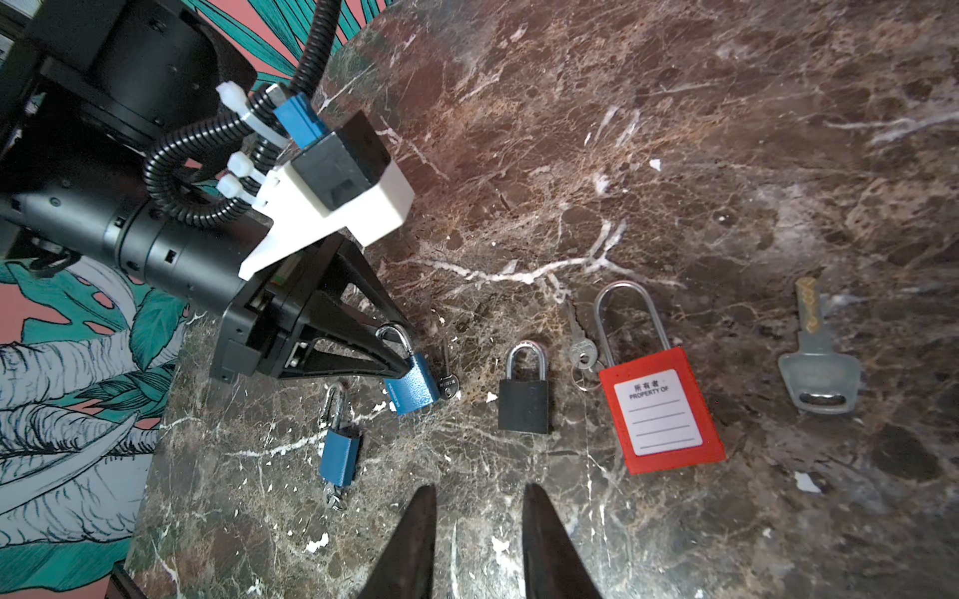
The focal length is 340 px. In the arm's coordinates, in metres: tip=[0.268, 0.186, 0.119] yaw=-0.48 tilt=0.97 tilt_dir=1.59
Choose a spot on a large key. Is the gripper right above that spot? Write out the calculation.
Large key: pixel (817, 373)
Going straight down, the gripper lands at: (588, 472)
Error right in the picture ~ 0.098 m
Error up in the picture ~ 0.039 m
Picture right, in the arm's axes = (cos(yaw), sin(yaw)) = (cos(-0.48), sin(-0.48)) = (0.887, -0.462)
Picture up, in the arm's axes = (-sin(yaw), cos(yaw)) = (0.462, 0.887)
Move = error right * picture right + error up * picture up = 0.098 * (0.887, -0.462) + 0.039 * (0.462, 0.887) = (0.105, -0.011) m
Target = tip + move = (0.268, 0.186) + (0.105, -0.011) = (0.373, 0.175) m
Distance to move = sqrt(0.105**2 + (-0.011)**2) = 0.106 m
Lined up (within 0.02 m)? 0.106 >= 0.02, so no
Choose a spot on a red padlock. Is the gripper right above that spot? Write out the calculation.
Red padlock: pixel (660, 410)
Going straight down, the gripper lands at: (588, 472)
Error right in the picture ~ 0.041 m
Error up in the picture ~ 0.027 m
Picture right, in the arm's axes = (cos(yaw), sin(yaw)) = (cos(-0.48), sin(-0.48)) = (0.887, -0.462)
Picture up, in the arm's axes = (-sin(yaw), cos(yaw)) = (0.462, 0.887)
Move = error right * picture right + error up * picture up = 0.041 * (0.887, -0.462) + 0.027 * (0.462, 0.887) = (0.049, 0.005) m
Target = tip + move = (0.268, 0.186) + (0.049, 0.005) = (0.317, 0.191) m
Distance to move = sqrt(0.049**2 + 0.005**2) = 0.049 m
Lined up (within 0.02 m)? 0.049 >= 0.02, so no
